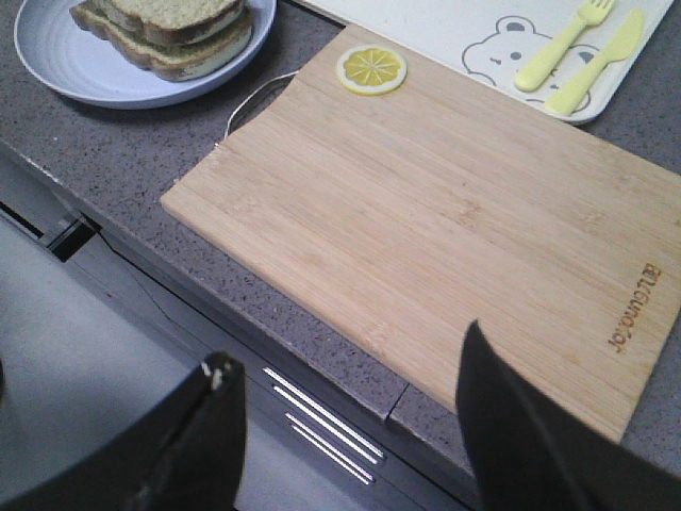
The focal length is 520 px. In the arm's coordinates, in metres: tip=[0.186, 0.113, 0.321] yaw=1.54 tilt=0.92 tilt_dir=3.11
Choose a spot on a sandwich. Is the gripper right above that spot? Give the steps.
Sandwich: pixel (181, 39)
Going straight down, the gripper lands at: (350, 497)
Offset right in the image ≈ -0.128 m
Offset up in the image ≈ 0.333 m
Image right, in the arm's axes = (cos(yaw), sin(yaw)) = (cos(1.54), sin(1.54)) = (0.031, 1.000)
Image up, in the arm's axes = (-sin(yaw), cos(yaw)) = (-1.000, 0.031)
Move = offset right · image right + offset up · image up = -0.128 · (0.031, 1.000) + 0.333 · (-1.000, 0.031) = (-0.337, -0.118) m
Target = tip + move = (0.186, 0.113) + (-0.337, -0.118) = (-0.151, -0.005) m
Length of the move = √((-0.337)² + (-0.118)²) = 0.357 m
Lined up (within 0.02 m)? 0.357 ≥ 0.02, so no
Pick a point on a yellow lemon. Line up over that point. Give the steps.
Yellow lemon: pixel (369, 69)
Going straight down, the gripper lands at: (350, 497)
Offset right in the image ≈ 0.024 m
Offset up in the image ≈ 0.319 m
Image right, in the arm's axes = (cos(yaw), sin(yaw)) = (cos(1.54), sin(1.54)) = (0.031, 1.000)
Image up, in the arm's axes = (-sin(yaw), cos(yaw)) = (-1.000, 0.031)
Move = offset right · image right + offset up · image up = 0.024 · (0.031, 1.000) + 0.319 · (-1.000, 0.031) = (-0.318, 0.034) m
Target = tip + move = (0.186, 0.113) + (-0.318, 0.034) = (-0.132, 0.147) m
Length of the move = √((-0.318)² + 0.034²) = 0.320 m
Lined up to begin with (within 0.02 m)? 0.320 ≥ 0.02, so no
